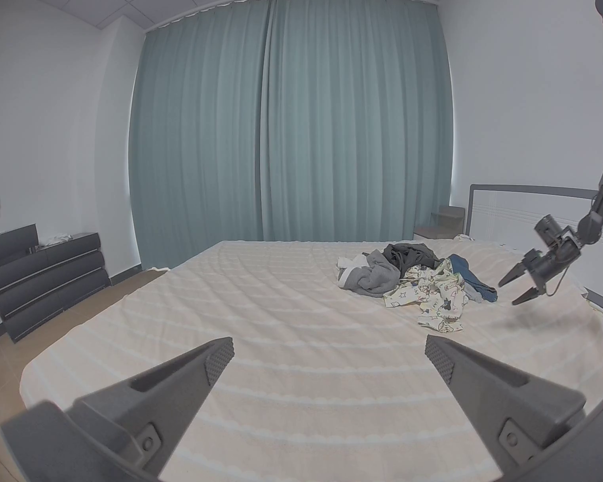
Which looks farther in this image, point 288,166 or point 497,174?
point 288,166

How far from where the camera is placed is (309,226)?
1.758 meters

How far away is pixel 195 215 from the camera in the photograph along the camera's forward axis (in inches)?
74.90

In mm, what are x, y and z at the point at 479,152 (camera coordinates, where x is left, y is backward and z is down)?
(-1334, -1122, -683)

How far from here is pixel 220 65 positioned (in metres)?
1.500

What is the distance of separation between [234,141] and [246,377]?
179.0cm

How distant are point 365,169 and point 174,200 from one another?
1858mm

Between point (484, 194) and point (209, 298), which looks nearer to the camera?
point (209, 298)

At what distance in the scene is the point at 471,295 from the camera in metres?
0.546

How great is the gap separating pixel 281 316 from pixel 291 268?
0.393 metres

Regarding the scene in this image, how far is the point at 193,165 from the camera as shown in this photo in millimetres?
1776

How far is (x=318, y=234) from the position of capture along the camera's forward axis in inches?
69.45

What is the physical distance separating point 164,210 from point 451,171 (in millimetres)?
2864

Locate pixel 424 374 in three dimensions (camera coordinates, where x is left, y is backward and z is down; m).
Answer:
(-0.243, -0.324, 0.278)

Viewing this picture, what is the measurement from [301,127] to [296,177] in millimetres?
431

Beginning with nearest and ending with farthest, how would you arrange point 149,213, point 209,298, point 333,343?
point 333,343 → point 209,298 → point 149,213

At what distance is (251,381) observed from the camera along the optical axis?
1.200 feet

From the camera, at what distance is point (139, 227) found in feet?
6.624

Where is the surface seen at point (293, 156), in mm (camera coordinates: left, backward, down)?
(79, -1636, -702)

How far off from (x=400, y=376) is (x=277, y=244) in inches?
46.01

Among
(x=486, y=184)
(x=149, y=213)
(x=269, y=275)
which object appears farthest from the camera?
(x=149, y=213)

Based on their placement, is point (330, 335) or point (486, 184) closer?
point (330, 335)

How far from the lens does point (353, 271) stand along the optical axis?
716 millimetres
